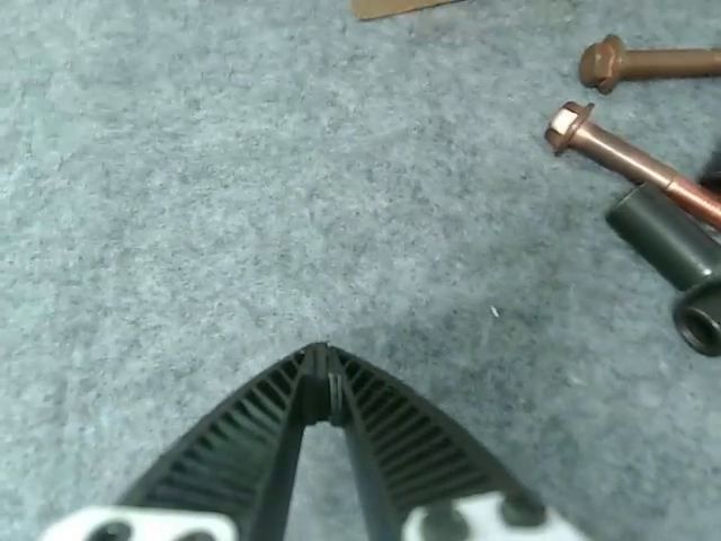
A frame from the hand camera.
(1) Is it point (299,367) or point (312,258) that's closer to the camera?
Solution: point (299,367)
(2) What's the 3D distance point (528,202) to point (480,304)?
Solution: about 0.045m
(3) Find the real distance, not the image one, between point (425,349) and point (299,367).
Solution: about 0.064m
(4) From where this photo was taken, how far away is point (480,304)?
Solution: about 0.175m
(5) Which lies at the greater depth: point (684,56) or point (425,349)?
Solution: point (684,56)
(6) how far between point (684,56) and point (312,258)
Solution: about 0.164m
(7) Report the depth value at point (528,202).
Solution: about 0.189m
